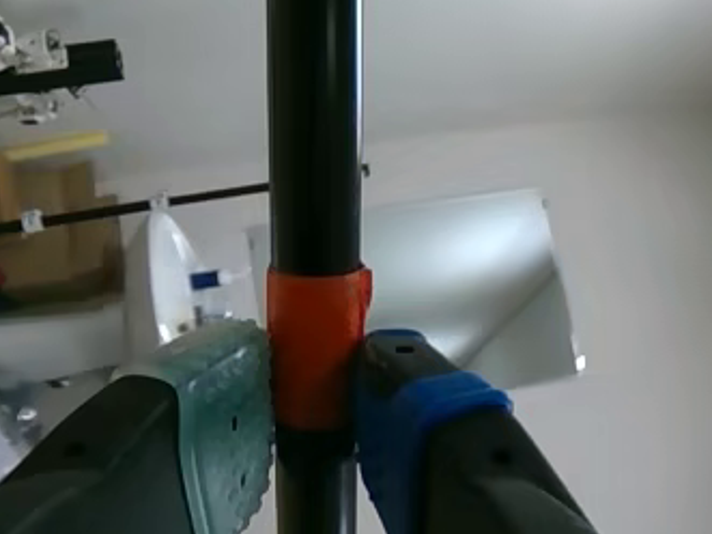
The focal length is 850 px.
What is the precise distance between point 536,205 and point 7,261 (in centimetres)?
157.9

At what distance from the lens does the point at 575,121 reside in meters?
2.790

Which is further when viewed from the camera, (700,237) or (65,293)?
(700,237)

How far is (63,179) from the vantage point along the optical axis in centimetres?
238.2

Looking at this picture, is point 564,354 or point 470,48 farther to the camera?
point 564,354

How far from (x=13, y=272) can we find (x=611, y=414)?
5.857ft

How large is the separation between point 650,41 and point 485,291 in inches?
34.07

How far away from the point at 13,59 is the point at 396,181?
4.166ft

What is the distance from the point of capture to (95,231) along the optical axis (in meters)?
2.407

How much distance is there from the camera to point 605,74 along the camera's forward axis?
8.224ft

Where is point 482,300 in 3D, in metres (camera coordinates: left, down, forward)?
(-0.398, 0.106, 2.629)

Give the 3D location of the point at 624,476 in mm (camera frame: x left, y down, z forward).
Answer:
(-819, 639, 2492)

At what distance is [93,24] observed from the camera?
1.865 meters

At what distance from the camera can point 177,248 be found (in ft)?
7.664

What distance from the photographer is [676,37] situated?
237.3 centimetres

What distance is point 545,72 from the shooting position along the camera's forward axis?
2.429 meters

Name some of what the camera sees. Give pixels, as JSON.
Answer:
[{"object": "black rod", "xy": [310, 143]}]
